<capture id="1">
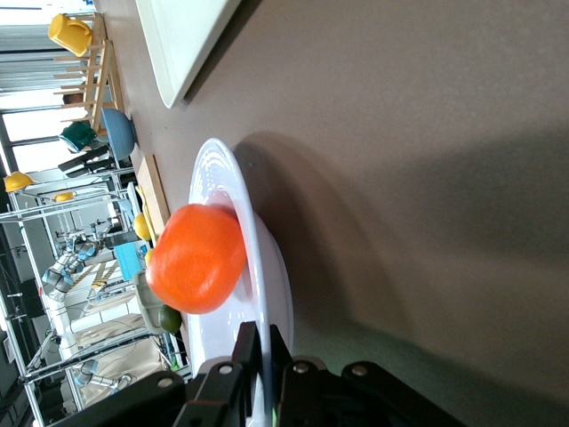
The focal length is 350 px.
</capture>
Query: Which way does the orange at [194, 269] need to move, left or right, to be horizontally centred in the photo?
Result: right
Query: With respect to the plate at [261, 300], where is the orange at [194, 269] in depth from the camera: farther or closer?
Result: farther
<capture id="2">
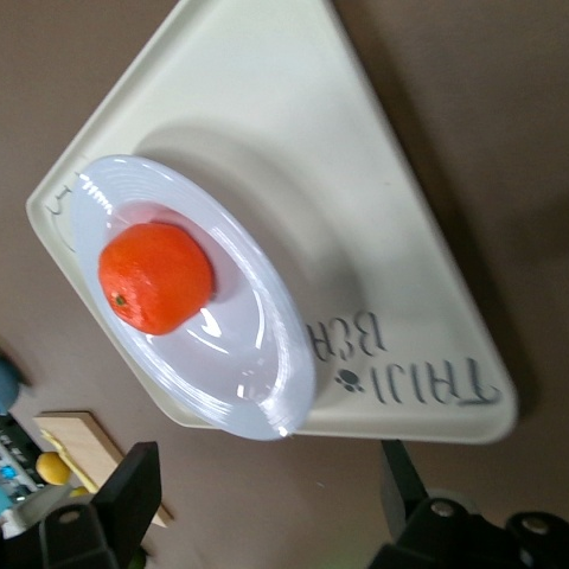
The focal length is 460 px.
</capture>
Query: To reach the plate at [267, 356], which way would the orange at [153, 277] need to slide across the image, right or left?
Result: right
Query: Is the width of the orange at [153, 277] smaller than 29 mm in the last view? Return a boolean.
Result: false
